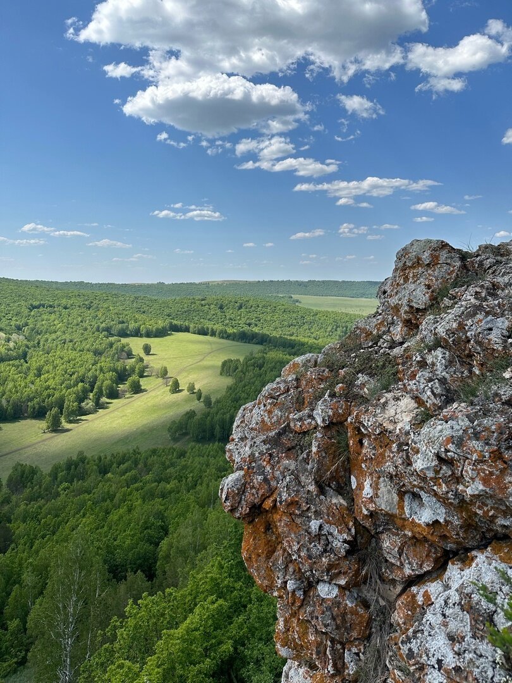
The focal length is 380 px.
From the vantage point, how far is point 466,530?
6.75 metres

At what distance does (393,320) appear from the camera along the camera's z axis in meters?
12.7

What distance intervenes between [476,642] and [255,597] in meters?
19.0

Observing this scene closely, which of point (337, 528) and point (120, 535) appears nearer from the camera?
point (337, 528)

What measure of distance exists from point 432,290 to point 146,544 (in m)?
42.1

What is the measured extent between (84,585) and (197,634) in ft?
60.5

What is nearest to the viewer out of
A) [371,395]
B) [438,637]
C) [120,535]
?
[438,637]

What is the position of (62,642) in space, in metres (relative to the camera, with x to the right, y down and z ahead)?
(-12.55, 19.53, 24.66)

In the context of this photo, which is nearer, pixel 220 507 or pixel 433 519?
pixel 433 519

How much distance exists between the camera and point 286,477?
9688 mm

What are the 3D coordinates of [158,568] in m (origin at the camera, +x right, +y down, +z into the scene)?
(-9.46, 22.16, 37.00)

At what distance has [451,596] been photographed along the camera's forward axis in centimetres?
651

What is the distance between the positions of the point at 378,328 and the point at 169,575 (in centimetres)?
3178

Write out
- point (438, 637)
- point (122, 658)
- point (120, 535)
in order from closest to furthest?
point (438, 637) → point (122, 658) → point (120, 535)

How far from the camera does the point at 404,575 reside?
778cm

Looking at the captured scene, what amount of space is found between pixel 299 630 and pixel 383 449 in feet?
16.7

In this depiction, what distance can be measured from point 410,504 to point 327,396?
3486 millimetres

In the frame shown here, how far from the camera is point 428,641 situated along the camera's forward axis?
6.39 meters

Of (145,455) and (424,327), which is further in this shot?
(145,455)

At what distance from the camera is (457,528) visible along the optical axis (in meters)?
6.82

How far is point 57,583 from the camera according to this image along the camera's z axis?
2739 centimetres

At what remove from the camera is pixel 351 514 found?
870 centimetres

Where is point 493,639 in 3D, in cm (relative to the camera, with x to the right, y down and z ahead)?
(287, 360, 459)
